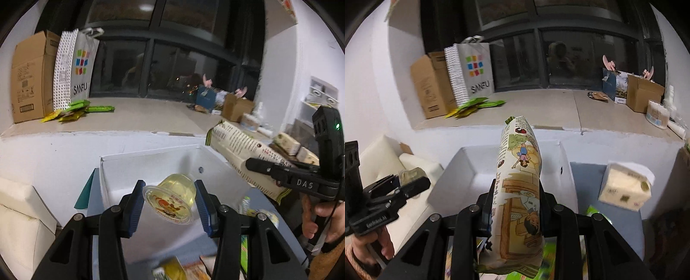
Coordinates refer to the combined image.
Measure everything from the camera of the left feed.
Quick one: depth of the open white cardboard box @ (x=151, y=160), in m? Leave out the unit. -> 0.34
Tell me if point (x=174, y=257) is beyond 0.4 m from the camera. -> No.
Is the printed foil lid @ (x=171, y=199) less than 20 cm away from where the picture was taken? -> Yes.
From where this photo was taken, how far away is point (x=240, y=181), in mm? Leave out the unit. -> 279
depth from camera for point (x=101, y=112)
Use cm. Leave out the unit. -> 47
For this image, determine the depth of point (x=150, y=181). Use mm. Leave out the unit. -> 374
